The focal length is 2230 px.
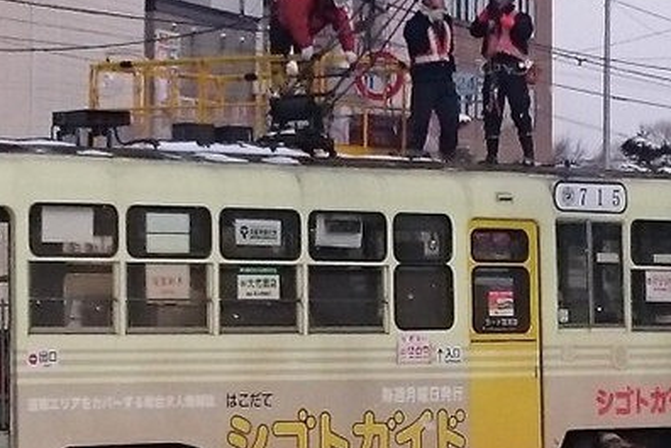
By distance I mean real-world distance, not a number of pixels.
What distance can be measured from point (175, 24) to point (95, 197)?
29892 millimetres

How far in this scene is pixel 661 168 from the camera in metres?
22.3

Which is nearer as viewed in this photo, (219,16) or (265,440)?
(265,440)

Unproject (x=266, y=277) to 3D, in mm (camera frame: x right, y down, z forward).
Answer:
(-573, 446, 18597)

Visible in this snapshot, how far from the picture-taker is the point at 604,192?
821 inches

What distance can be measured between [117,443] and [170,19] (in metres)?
30.2

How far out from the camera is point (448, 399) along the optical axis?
1953 centimetres

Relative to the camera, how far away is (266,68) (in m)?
23.4

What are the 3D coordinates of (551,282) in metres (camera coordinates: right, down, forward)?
(1.96, 0.53, 20.30)

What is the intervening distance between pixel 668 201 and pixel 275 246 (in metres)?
4.51

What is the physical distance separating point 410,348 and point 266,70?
193 inches

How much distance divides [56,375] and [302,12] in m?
5.59

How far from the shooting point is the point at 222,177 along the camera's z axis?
18.4 m

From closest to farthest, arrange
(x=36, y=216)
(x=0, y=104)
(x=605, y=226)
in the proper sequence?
(x=36, y=216)
(x=605, y=226)
(x=0, y=104)

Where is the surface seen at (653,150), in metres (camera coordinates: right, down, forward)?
(3.44, -0.80, 24.20)

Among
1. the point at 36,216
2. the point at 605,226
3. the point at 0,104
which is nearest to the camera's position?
the point at 36,216

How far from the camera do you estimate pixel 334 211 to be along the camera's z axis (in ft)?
62.3

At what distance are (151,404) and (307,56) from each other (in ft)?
16.9

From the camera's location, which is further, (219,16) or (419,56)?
(219,16)

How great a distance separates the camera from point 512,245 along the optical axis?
20159 mm

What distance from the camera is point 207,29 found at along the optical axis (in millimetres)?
47351

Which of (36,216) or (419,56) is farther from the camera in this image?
(419,56)

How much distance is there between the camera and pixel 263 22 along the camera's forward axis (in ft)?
153
